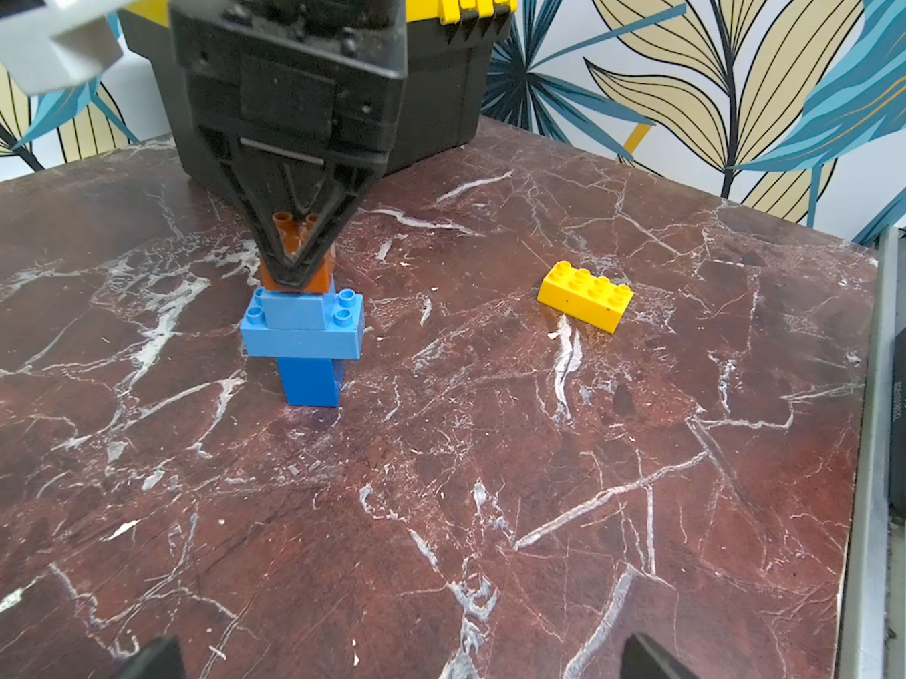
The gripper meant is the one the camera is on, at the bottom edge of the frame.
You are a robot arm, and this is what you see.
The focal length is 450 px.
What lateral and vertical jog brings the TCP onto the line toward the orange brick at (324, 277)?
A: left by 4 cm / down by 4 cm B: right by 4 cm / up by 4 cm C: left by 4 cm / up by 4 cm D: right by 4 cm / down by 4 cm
C
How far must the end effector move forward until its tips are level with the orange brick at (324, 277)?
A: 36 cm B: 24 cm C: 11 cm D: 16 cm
D
